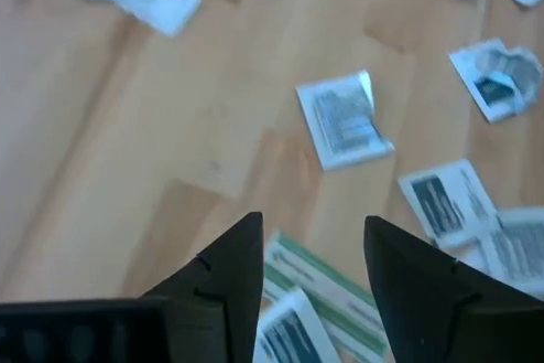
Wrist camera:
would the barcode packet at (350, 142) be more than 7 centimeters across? Nope.
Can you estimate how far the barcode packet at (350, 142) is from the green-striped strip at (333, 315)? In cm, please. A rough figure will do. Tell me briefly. Around 10 centimeters, point to point.
